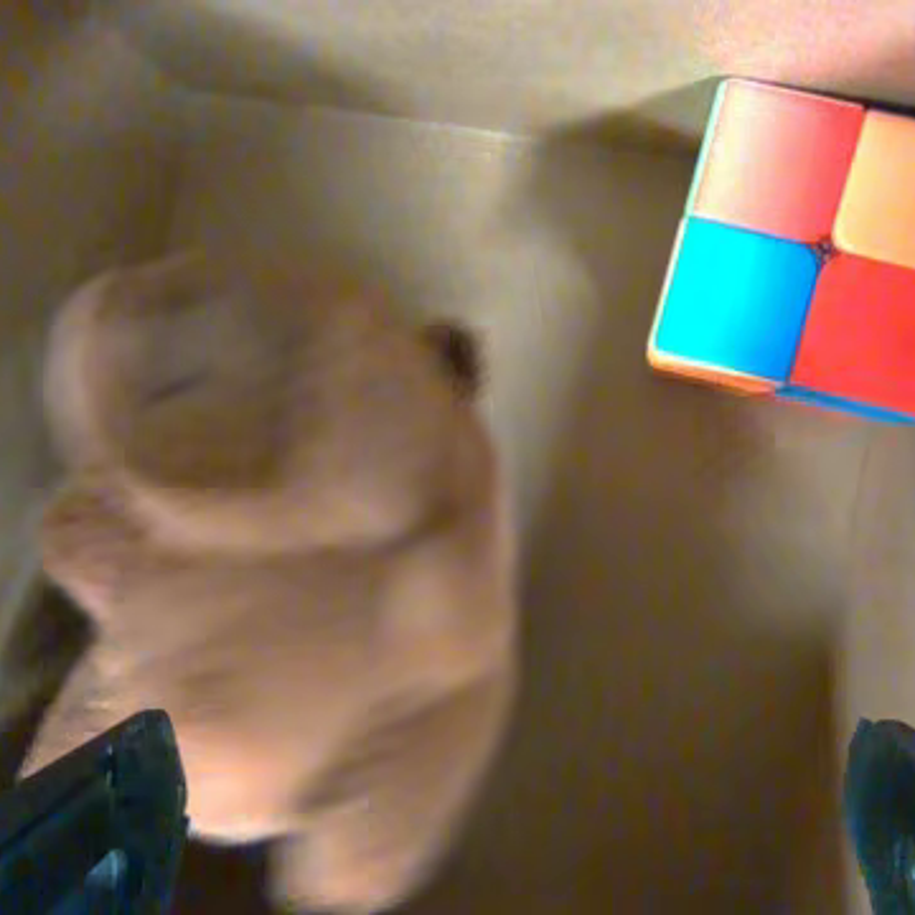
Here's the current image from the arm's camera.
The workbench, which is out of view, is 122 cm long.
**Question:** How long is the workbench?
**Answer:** 122 cm

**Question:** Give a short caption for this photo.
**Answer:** A gripper reaches toward a soft toy with a colourful puzzle cube nearby.

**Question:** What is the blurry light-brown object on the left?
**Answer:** A plush toy animal

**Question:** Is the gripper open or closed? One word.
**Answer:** Open

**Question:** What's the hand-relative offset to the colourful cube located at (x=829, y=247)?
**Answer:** 5.3cm right, 4.4cm up and 7.4cm forward

